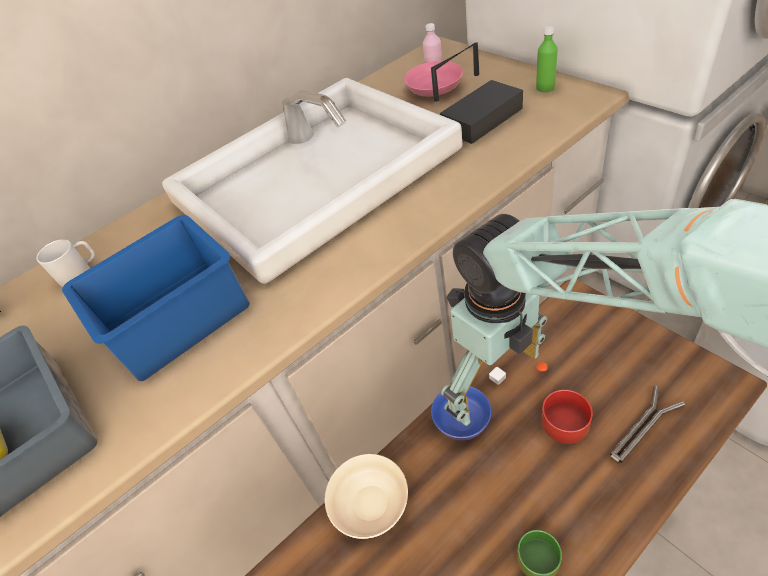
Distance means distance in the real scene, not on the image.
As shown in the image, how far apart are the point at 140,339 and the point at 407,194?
85.0cm

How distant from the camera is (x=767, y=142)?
96.46 inches

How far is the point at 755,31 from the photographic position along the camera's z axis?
5.489 ft

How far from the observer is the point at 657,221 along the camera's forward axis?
6.659ft

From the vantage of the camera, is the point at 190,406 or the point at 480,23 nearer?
the point at 190,406

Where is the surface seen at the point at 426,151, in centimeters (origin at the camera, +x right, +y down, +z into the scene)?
(12.9, -41.4, 162.1)

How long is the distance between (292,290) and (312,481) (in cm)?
71.2

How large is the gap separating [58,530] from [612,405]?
1.190 m

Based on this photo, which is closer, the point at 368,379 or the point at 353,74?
the point at 368,379

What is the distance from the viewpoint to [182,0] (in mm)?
2075

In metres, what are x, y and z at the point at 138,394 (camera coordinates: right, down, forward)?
(-0.589, 0.256, 1.281)

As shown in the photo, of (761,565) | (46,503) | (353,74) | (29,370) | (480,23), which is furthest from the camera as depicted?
(353,74)

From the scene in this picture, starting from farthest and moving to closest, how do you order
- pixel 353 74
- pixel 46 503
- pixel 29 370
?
pixel 353 74, pixel 29 370, pixel 46 503

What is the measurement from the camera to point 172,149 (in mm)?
2334

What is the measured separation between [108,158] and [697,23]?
2133mm

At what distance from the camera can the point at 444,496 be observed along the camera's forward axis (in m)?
1.098

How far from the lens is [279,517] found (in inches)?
66.97

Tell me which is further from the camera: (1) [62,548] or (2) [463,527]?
(1) [62,548]

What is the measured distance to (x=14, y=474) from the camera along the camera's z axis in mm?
1092

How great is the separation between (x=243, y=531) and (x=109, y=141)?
1583mm

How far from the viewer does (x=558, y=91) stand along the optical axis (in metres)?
1.881

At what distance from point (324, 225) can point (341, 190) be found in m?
0.236

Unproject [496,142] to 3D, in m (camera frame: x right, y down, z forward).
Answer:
(0.366, -0.473, 1.735)
